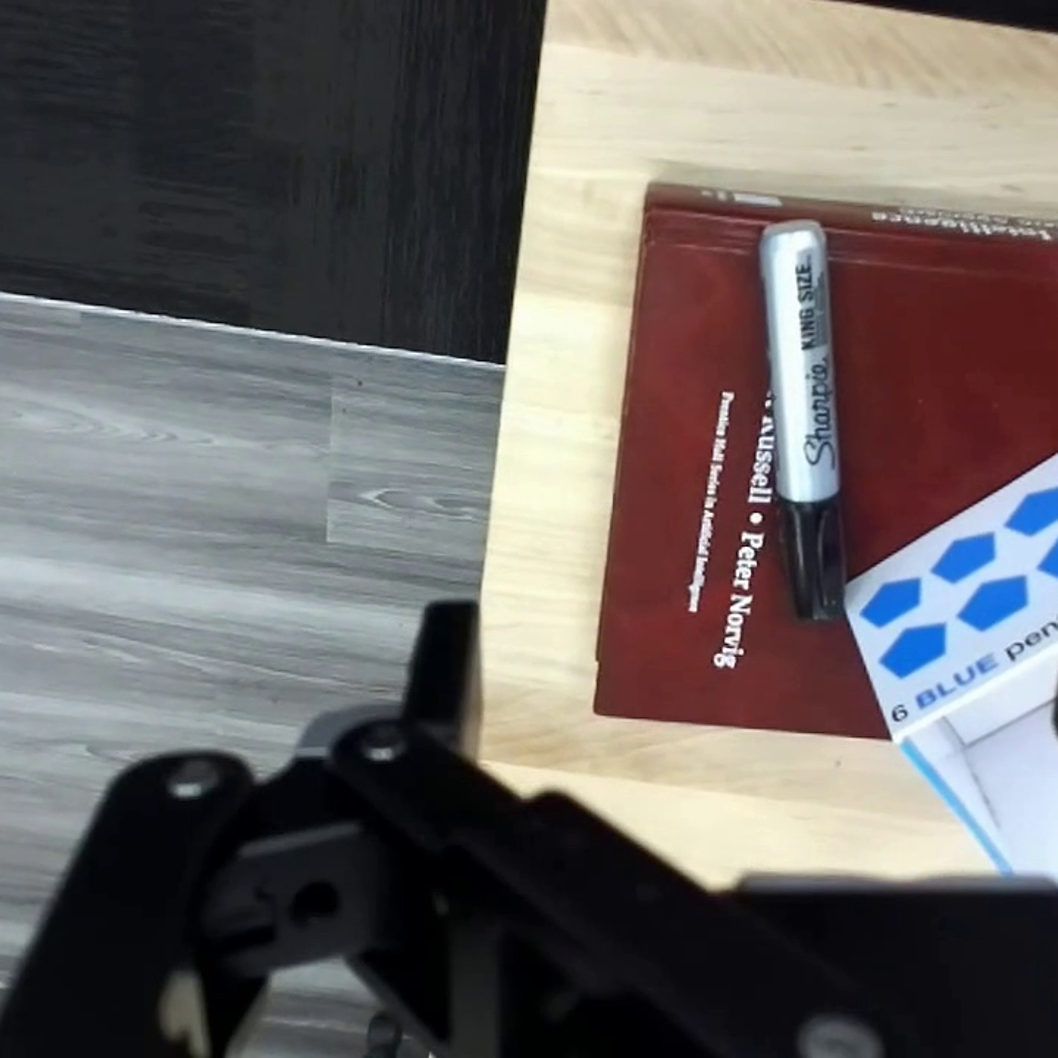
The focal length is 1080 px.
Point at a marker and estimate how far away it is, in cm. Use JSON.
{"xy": [791, 240], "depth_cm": 32.7}
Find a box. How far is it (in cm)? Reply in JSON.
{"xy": [960, 607], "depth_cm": 34.6}
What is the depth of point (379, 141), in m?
1.182
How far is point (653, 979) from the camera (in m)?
0.076
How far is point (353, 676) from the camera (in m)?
1.498
